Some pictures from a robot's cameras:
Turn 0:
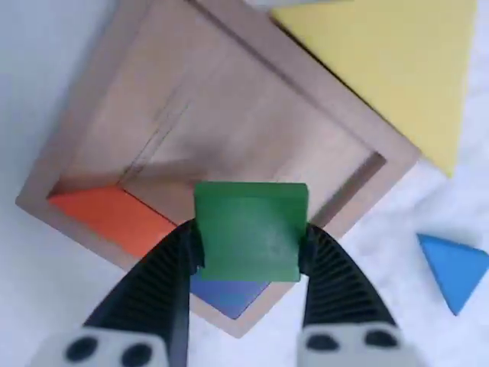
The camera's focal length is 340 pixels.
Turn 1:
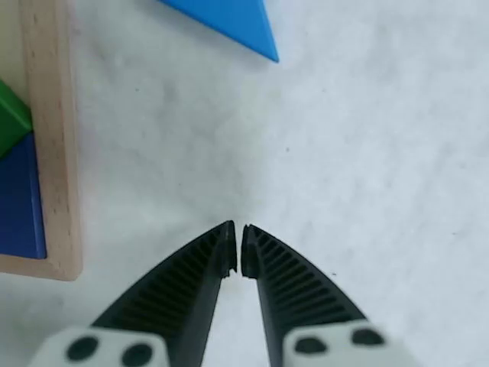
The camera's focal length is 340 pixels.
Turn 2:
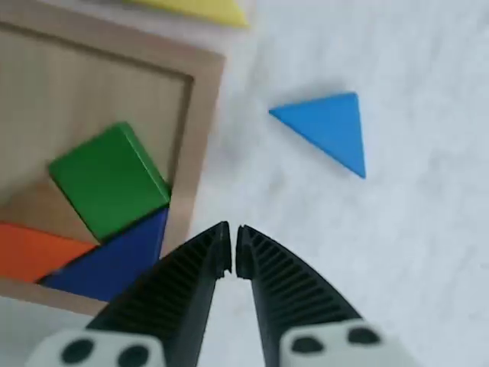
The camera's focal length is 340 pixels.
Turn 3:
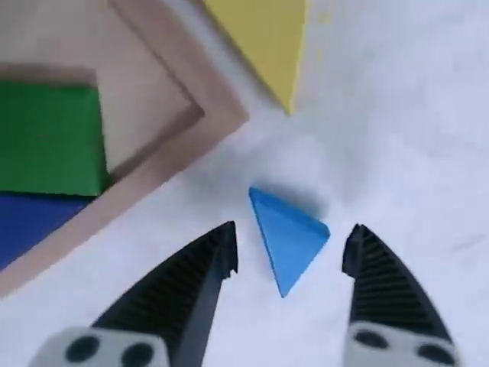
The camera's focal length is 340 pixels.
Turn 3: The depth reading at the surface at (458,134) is 0.12 m.
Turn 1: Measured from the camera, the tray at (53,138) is 0.11 m away.
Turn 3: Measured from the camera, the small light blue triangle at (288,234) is 0.13 m away.
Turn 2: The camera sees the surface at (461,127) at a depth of 0.14 m.
